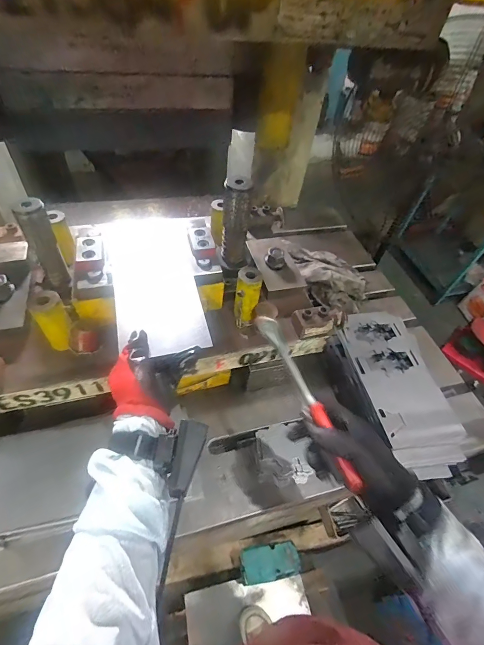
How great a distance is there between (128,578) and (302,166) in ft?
3.362

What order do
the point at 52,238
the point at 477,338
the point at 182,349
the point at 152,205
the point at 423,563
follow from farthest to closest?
the point at 152,205, the point at 477,338, the point at 52,238, the point at 182,349, the point at 423,563

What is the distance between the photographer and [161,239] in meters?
0.594

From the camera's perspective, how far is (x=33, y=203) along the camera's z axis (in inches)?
18.32

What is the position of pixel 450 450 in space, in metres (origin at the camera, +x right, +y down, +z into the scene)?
(0.347, 0.213, 0.555)

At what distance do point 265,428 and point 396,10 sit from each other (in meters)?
0.556

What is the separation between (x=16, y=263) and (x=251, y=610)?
4.004ft

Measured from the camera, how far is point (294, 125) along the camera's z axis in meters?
0.862

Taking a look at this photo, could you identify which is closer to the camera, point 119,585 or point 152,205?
point 119,585

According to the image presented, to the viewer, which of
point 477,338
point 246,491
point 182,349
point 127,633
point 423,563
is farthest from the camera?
point 477,338

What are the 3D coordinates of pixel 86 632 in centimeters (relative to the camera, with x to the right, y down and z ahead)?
(-10.8, 21.5, 23.2)

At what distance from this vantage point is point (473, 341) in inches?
40.72

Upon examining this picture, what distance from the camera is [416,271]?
8.290ft

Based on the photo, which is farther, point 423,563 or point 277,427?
point 277,427

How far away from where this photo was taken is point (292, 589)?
3.692 ft

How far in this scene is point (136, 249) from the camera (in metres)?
0.571

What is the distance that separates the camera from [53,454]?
1.737 feet

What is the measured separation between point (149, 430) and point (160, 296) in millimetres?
224

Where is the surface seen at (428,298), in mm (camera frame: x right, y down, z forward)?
(1435, -186, 2570)

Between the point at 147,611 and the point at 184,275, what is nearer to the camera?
the point at 147,611

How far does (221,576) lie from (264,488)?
84.4 centimetres

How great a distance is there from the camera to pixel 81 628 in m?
0.233

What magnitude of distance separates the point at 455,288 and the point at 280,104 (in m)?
2.547
